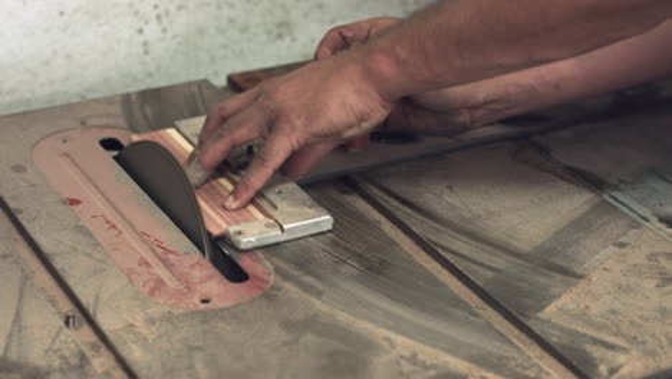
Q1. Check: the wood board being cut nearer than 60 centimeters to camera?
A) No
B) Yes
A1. A) No

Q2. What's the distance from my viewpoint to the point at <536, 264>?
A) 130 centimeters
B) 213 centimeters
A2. A) 130 centimeters

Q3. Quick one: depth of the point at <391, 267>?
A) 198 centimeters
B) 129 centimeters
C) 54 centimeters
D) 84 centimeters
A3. B) 129 centimeters

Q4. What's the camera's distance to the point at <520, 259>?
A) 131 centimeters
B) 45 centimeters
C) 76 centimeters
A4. A) 131 centimeters

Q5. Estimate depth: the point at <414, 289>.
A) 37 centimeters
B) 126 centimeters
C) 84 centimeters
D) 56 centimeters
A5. B) 126 centimeters

